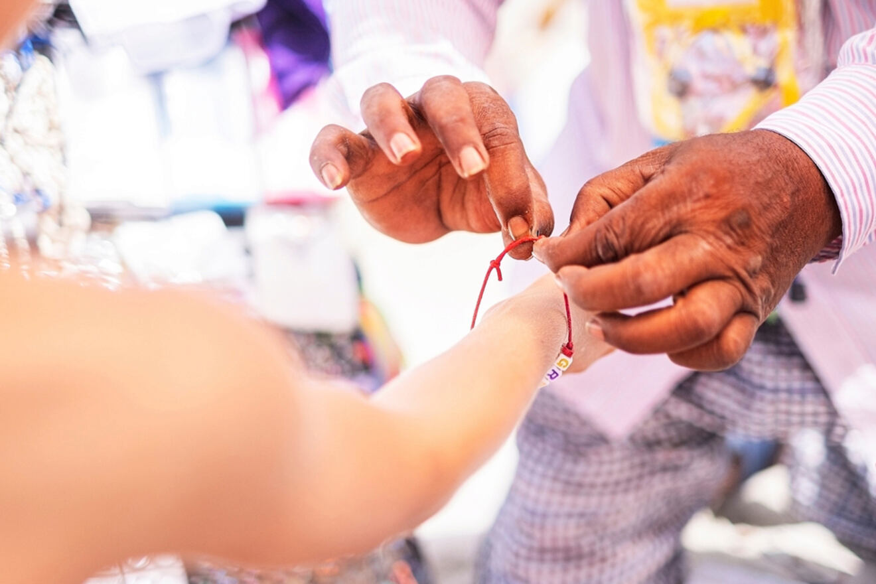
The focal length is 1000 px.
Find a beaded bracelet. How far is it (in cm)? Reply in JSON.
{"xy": [566, 348], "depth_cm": 48.2}
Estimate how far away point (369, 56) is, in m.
0.58
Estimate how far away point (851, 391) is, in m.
0.60
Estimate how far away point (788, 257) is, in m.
0.43
